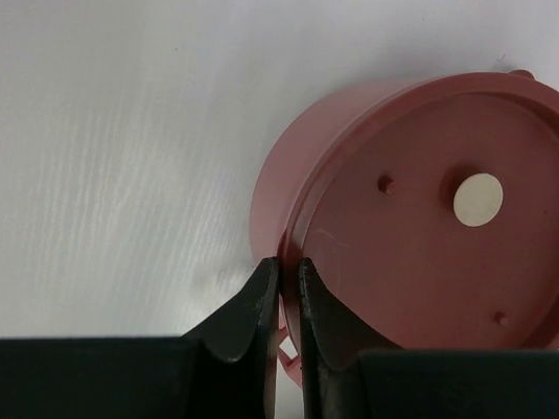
> Find the real distance, not the image one, between point (133, 326) and point (108, 199). [meters] Round it.
0.08 meters
> In this image, which is closer: point (359, 219) or point (110, 308)?
point (359, 219)
> How far is point (294, 33) from me, looking through this camera (meters)? Round it.
0.21 meters
> Which of these is closer to the viewer: point (364, 191) or point (133, 326)?
point (364, 191)
